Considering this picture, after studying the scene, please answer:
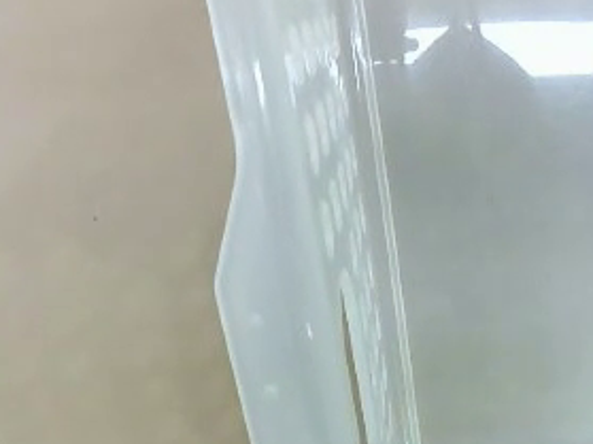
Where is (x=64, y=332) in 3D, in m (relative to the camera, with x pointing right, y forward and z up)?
(-0.056, 0.180, -0.026)

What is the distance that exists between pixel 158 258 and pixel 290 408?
3.56 inches

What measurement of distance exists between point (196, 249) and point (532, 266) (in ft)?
0.265

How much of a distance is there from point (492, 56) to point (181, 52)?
68mm

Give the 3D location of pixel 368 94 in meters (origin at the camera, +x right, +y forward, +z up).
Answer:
(0.016, 0.168, 0.028)

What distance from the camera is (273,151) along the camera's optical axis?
0.091 meters

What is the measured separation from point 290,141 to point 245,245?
14mm

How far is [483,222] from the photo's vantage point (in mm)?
179

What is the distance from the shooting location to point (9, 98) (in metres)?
0.165

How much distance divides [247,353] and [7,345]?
0.365 ft

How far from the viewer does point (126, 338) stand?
0.182 metres

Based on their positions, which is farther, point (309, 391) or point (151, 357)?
point (151, 357)

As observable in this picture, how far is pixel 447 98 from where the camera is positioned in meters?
0.168

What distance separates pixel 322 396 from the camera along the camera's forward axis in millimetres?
95

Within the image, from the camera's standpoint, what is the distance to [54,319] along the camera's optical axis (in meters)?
0.179

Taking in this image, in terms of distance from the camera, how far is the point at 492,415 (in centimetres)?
19.2

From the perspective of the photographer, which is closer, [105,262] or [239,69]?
[239,69]

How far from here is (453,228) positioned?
0.588 feet

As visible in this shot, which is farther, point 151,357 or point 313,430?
point 151,357

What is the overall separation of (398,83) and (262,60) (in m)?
0.082

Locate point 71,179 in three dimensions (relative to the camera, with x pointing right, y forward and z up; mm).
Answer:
(-51, 172, 10)
